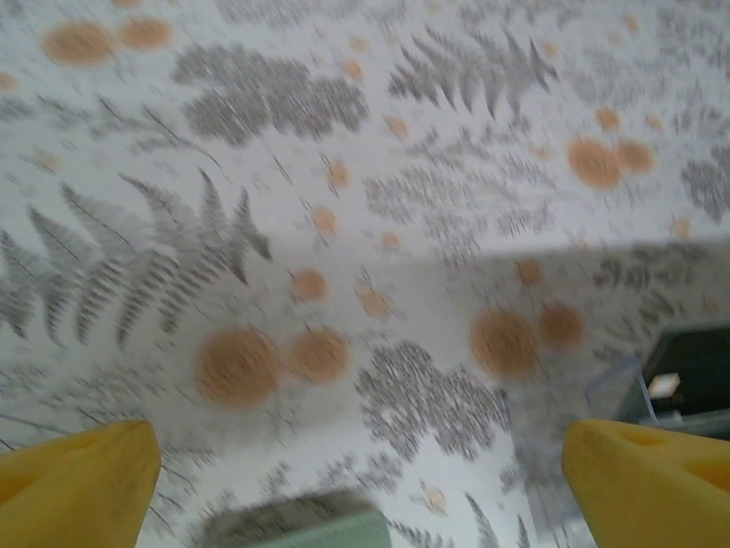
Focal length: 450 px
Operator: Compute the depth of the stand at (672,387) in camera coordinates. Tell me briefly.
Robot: Approximately 16.2 centimetres.
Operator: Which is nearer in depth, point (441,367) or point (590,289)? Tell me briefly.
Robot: Should be point (441,367).
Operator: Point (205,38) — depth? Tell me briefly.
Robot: About 30.8 centimetres.
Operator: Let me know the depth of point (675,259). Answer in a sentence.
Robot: It's 31.0 centimetres away.
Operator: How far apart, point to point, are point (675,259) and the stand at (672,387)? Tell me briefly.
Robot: Somewhere around 18.9 centimetres.
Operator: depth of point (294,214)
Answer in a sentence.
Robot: I'd estimate 26.4 centimetres.
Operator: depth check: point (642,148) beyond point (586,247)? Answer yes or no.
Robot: Yes.
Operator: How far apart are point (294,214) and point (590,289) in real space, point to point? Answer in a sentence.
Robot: My estimate is 19.3 centimetres.
